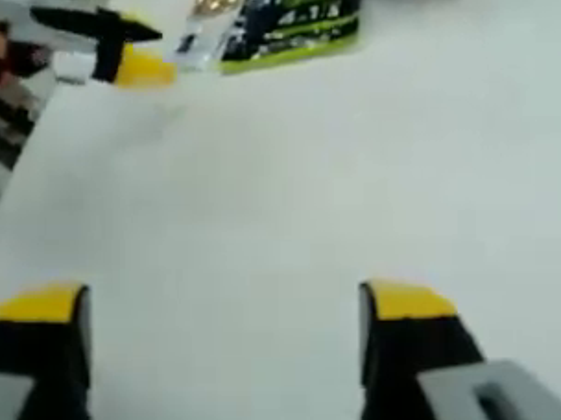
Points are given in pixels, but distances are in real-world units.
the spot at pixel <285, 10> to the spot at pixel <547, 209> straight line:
9.4 inches
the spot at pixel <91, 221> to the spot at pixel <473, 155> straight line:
10.8 inches
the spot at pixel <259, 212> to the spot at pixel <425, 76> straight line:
4.8 inches
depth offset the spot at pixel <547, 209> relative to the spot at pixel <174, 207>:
-4.2 inches
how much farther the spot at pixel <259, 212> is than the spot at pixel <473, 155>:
1.9 inches
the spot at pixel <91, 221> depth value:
11.3 inches
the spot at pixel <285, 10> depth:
10.9 inches
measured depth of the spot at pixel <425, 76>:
7.9 inches
